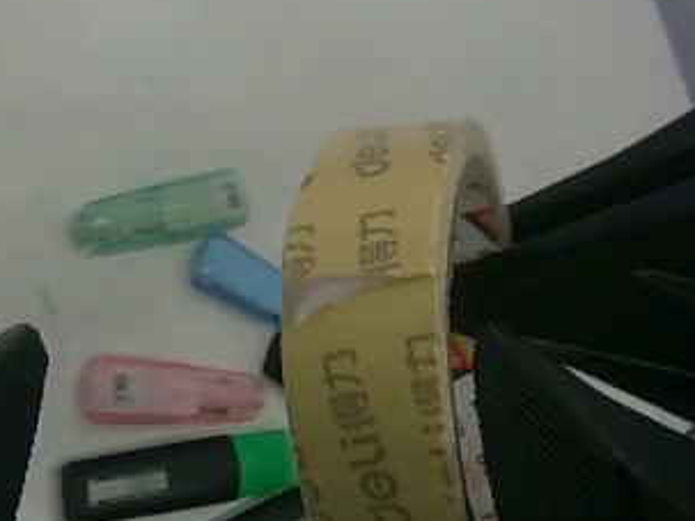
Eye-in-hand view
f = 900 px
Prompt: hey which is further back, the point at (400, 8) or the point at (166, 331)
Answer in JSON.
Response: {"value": "point at (400, 8)"}

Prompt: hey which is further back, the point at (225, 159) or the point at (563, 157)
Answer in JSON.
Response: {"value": "point at (563, 157)"}

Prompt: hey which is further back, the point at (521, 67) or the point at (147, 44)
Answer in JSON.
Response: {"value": "point at (521, 67)"}

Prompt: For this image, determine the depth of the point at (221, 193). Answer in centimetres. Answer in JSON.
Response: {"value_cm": 39.7}

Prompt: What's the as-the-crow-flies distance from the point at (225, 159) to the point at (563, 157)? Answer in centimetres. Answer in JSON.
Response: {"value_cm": 29.4}

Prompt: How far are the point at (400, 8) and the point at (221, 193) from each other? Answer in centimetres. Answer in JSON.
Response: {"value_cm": 20.7}

